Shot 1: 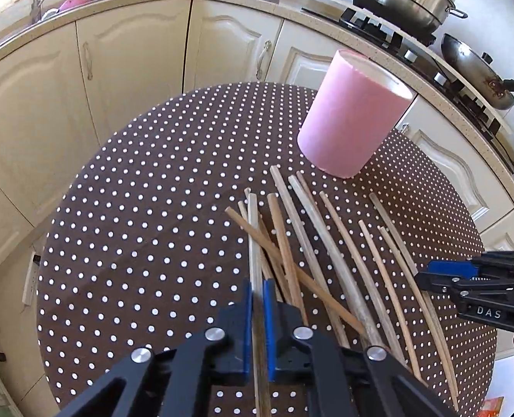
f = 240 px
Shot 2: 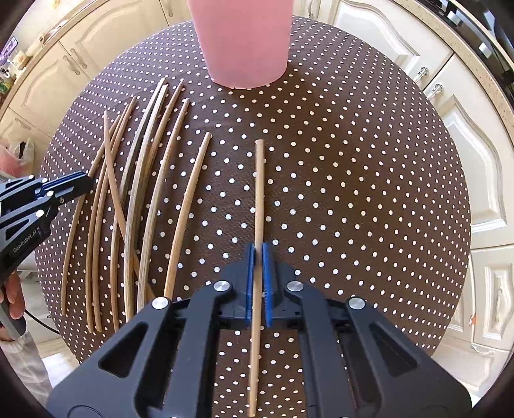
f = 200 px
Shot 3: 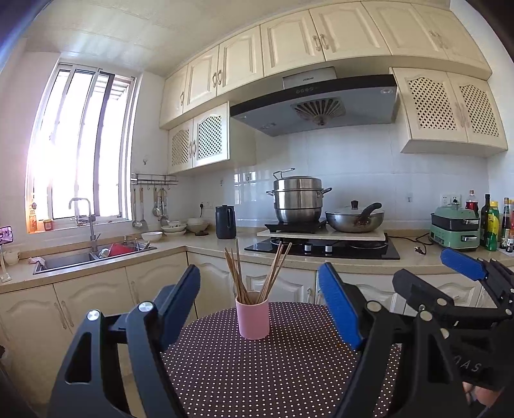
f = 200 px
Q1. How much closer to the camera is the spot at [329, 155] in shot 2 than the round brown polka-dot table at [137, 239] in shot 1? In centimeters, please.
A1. 2.7 centimetres.

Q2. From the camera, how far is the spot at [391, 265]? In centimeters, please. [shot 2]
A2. 12.0 centimetres.

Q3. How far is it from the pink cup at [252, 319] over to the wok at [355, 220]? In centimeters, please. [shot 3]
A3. 61.5 centimetres.

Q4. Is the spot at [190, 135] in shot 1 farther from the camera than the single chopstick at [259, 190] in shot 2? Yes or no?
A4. Yes.

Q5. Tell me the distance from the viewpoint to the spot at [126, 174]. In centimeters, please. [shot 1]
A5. 18.9 centimetres.

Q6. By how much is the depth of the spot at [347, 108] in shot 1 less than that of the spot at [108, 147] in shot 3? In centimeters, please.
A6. 101.8 centimetres.

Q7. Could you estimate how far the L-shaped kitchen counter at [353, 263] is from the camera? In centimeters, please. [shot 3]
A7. 68.0 centimetres.

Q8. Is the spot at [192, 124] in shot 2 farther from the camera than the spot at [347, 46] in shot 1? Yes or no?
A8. No.

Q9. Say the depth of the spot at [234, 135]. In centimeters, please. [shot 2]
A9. 14.0 centimetres.

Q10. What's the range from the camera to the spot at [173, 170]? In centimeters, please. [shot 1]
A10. 20.2 centimetres.

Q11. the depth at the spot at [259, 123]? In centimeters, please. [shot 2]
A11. 14.1 centimetres.

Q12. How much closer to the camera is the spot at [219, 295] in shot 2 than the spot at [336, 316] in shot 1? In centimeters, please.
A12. 8.4 centimetres.

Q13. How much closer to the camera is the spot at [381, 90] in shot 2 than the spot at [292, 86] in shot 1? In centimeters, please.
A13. 18.0 centimetres.

